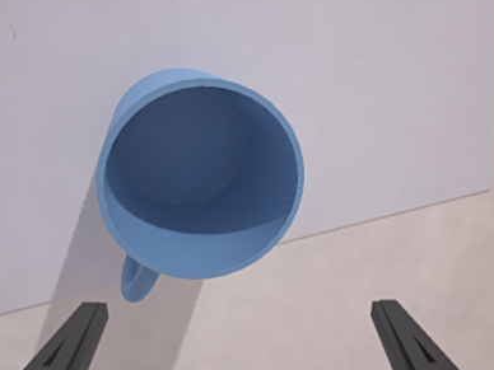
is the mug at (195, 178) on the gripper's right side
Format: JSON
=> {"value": false}
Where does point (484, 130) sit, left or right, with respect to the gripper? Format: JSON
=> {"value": "right"}
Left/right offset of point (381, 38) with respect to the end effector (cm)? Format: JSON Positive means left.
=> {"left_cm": -9.2}
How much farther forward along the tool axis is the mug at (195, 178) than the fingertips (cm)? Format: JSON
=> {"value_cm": 17.0}
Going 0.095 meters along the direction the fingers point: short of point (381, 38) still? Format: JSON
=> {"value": true}
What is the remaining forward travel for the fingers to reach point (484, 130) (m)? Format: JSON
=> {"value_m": 0.223}
